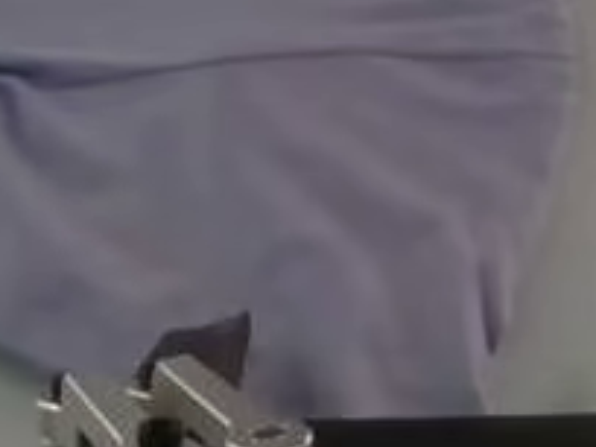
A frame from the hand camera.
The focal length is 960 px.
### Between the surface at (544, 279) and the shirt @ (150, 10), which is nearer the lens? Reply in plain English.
Comparing how far the shirt @ (150, 10) and the surface at (544, 279) are from the camera, the nearer is the surface at (544, 279).

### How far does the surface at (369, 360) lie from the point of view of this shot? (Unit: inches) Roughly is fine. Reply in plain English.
The surface at (369, 360) is at a depth of 9 in.

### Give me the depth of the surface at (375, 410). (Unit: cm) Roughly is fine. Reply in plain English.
From the lens, the surface at (375, 410) is about 22 cm away.

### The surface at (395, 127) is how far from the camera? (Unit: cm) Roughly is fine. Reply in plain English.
The depth of the surface at (395, 127) is 30 cm.

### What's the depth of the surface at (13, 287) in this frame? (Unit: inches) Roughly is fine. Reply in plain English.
Seen from the camera, the surface at (13, 287) lies at a depth of 10 in.

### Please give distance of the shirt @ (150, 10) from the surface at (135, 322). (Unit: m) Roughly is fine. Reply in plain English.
A string stretched from the shirt @ (150, 10) to the surface at (135, 322) would measure 0.16 m.

